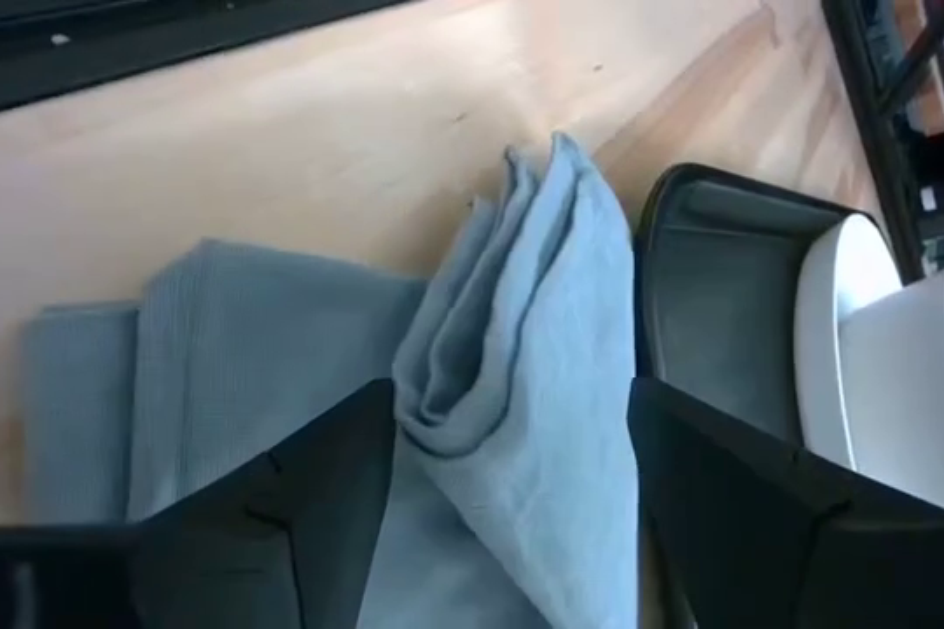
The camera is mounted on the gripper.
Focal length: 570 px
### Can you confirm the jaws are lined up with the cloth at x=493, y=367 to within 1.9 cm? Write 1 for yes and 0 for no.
1

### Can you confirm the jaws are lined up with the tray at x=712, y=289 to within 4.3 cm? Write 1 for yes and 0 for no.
0

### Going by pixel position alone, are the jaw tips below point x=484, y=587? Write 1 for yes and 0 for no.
0

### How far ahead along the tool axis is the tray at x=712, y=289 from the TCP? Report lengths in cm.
about 16.1 cm

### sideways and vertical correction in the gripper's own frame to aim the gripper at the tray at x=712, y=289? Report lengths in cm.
10.4 cm right / 2.9 cm down

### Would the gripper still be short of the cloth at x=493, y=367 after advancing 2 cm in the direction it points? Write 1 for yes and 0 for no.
0

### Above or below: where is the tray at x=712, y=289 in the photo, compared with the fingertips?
above

